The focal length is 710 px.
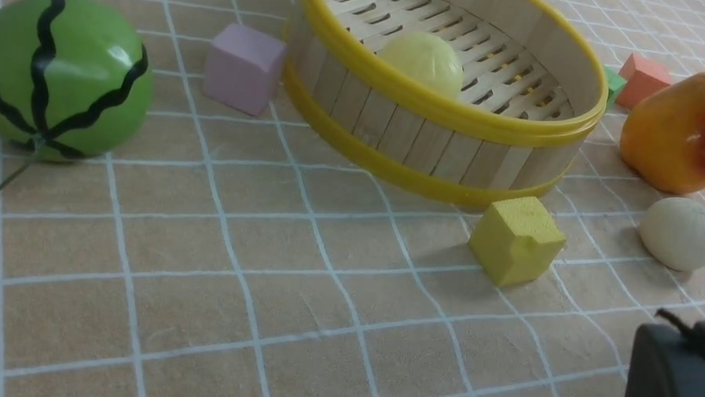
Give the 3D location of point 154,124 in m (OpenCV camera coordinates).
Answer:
(-0.108, -0.040, 0.398)

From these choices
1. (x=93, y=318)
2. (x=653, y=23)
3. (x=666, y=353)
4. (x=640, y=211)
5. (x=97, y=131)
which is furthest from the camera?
(x=653, y=23)

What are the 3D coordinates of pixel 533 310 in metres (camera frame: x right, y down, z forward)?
(0.101, 0.063, 0.389)

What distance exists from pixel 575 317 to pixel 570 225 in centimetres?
8.6

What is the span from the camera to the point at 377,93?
15.82 inches

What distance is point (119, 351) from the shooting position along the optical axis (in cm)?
29.4

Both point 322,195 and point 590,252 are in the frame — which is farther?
point 590,252

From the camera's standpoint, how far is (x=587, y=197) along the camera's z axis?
1.611 feet

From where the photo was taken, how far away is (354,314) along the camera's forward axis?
34.8cm

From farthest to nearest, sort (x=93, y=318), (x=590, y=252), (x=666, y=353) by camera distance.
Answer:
1. (x=590, y=252)
2. (x=93, y=318)
3. (x=666, y=353)

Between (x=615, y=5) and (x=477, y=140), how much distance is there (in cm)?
49.1

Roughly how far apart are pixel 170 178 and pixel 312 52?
0.386ft

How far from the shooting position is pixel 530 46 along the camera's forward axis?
55.2 cm

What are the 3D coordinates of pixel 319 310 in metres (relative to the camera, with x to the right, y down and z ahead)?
(-0.016, 0.054, 0.342)

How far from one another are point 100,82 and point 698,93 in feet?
1.305

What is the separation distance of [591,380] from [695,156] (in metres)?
0.216

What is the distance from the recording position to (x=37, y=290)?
0.991ft

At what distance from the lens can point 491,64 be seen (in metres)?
0.526

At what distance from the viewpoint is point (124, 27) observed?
335mm

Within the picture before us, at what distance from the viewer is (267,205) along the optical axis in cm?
38.2

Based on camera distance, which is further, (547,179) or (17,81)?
(547,179)

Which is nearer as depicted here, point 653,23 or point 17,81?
point 17,81

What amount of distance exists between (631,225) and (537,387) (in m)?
0.186
